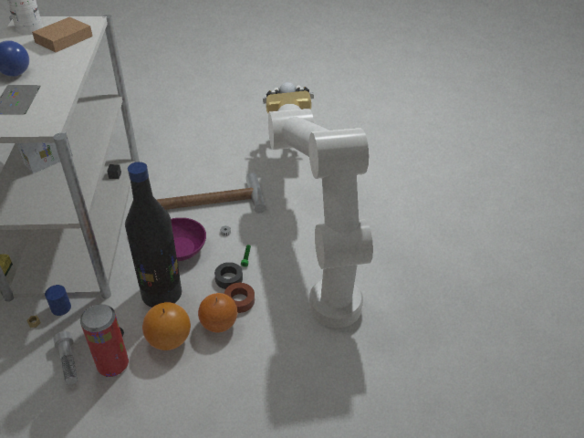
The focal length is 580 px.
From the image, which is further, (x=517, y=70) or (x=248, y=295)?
(x=517, y=70)

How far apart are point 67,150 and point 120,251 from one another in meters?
0.362

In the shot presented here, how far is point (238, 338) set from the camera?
1.039 metres

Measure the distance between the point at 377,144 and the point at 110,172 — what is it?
0.652 meters

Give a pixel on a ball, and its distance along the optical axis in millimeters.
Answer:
[13,58], 937 millimeters

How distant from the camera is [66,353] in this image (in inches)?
38.44

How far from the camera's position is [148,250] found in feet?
3.201

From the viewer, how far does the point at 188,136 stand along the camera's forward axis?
1.483 metres

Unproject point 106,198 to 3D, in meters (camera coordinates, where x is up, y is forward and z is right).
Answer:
(0.045, 1.285, -0.409)

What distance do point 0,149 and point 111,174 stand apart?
32.4 centimetres

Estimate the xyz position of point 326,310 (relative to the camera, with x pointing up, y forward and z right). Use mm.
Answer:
(-164, 1045, 61)

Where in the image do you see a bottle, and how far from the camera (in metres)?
(151, 242), 0.965 metres

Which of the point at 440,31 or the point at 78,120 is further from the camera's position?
the point at 440,31

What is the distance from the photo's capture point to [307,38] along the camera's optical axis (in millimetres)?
1897

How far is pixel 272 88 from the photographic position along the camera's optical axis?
5.455ft

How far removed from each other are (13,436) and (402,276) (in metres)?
0.733

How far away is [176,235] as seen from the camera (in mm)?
1213

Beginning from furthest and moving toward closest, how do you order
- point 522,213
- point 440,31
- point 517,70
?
point 440,31, point 517,70, point 522,213

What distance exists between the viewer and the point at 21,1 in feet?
3.417

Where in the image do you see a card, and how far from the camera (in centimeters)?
[17,99], 92.2 centimeters
